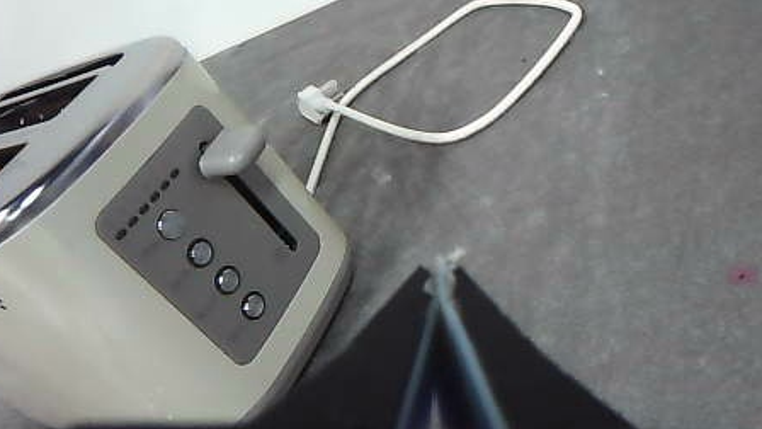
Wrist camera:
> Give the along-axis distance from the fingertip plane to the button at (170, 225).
I'd say 0.201 metres.
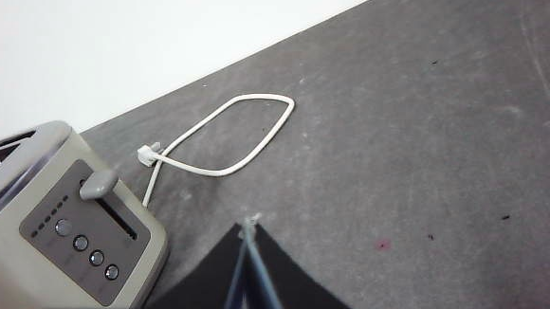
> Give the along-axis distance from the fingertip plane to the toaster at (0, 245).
I'd say 0.151 metres.
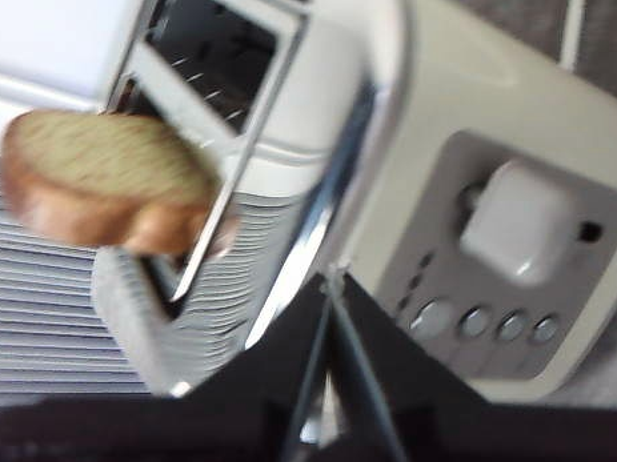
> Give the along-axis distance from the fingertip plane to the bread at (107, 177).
I'd say 0.089 metres.
